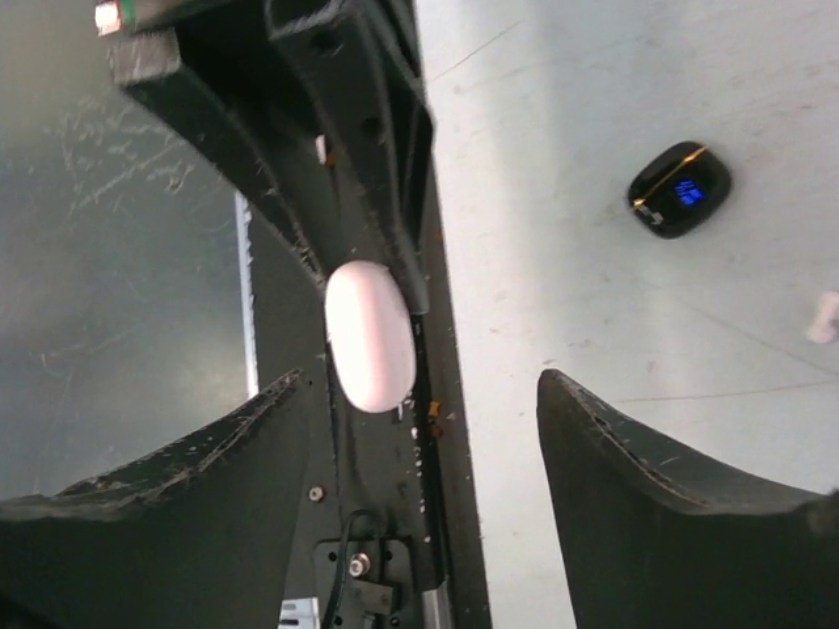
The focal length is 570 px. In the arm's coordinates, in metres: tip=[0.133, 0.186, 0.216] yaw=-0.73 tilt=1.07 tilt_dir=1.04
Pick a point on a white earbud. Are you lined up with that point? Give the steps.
White earbud: at (835, 304)
Going straight down, the gripper lands at: (543, 392)
Gap right in the image ≈ 0.152 m
Gap up in the image ≈ 0.042 m
Image right, in the arm's axes = (cos(yaw), sin(yaw)) = (cos(-0.73), sin(-0.73)) = (0.745, -0.667)
Image up, in the arm's axes = (-sin(yaw), cos(yaw)) = (0.667, 0.745)
Move = gap right × image right + gap up × image up = 0.152 × (0.745, -0.667) + 0.042 × (0.667, 0.745) = (0.141, -0.070) m
Target = tip + move = (0.133, 0.186) + (0.141, -0.070) = (0.274, 0.116) m
Distance to move = √(0.141² + (-0.070)²) = 0.157 m
Lined up (within 0.02 m)? 0.157 ≥ 0.02, so no
